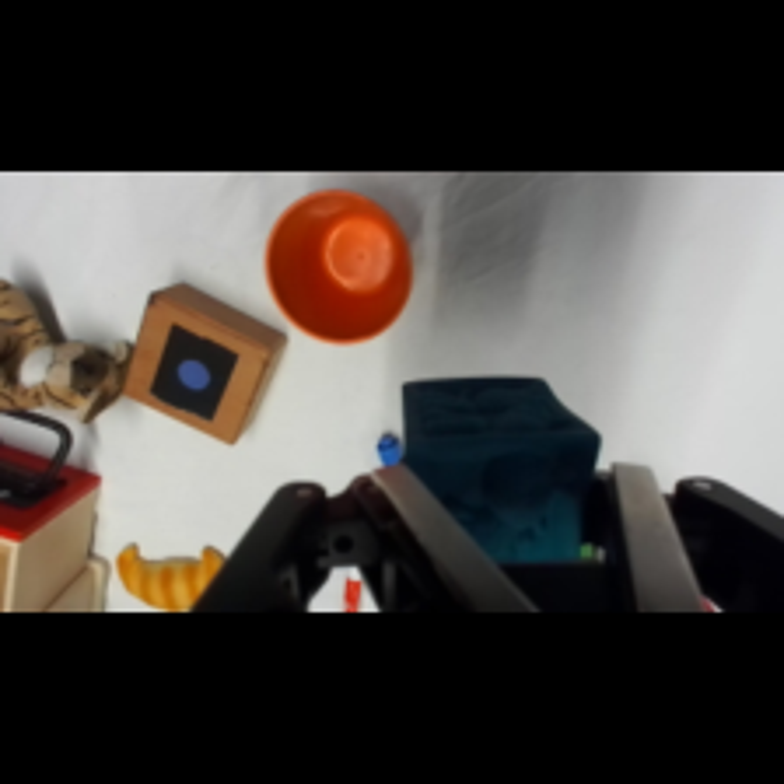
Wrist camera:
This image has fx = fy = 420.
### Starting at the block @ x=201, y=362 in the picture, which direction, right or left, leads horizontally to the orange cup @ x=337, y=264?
right

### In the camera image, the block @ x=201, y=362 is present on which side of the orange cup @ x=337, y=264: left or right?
left

